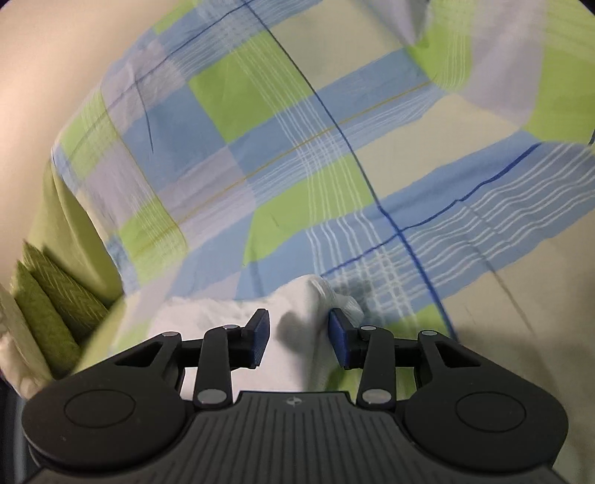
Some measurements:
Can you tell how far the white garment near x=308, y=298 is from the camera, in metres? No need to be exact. 0.14 m
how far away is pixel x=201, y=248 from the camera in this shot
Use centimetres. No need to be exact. 45 cm
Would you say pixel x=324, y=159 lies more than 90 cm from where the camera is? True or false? false
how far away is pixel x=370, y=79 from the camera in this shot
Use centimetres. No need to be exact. 35 cm
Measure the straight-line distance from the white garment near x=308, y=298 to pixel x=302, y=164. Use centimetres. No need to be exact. 32 cm
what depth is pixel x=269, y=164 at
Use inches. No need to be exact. 17 in
